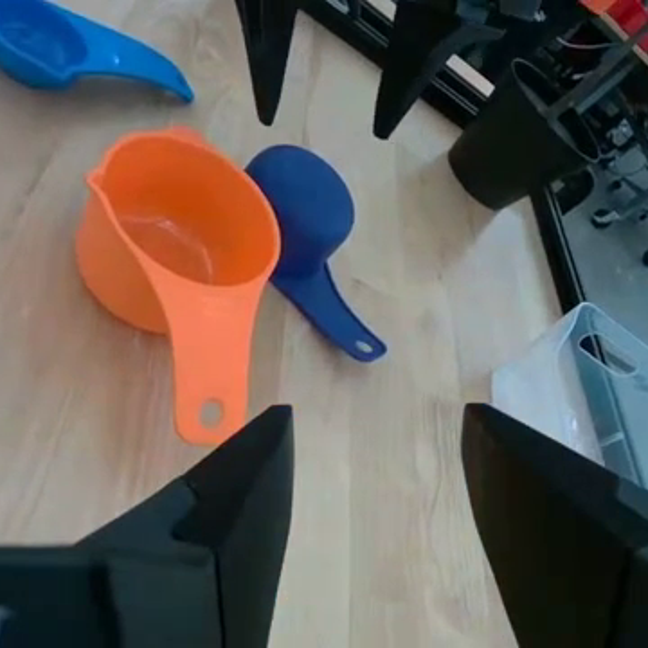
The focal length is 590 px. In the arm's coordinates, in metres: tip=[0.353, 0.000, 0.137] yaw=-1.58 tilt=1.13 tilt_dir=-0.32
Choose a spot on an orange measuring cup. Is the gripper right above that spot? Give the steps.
Orange measuring cup: at (179, 240)
Where the gripper would land: (125, 598)
Error right in the image ≈ -0.013 m, after correcting for the viewing angle (in raw pixels, the point is right of the landing spot)
Error up in the image ≈ 0.164 m
Image right, in the arm's axes = (cos(yaw), sin(yaw)) = (cos(-1.58), sin(-1.58)) = (-0.009, -1.000)
Image up, in the arm's axes = (-sin(yaw), cos(yaw)) = (1.000, -0.009)
Move = error right × image right + error up × image up = -0.013 × (-0.009, -1.000) + 0.164 × (1.000, -0.009) = (0.164, 0.012) m
New position = tip + move = (0.353, 0.000) + (0.164, 0.012) = (0.517, 0.012) m
Length of the move = √(0.164² + 0.012²) = 0.164 m
Lined up (within 0.02 m)? 0.164 ≥ 0.02, so no
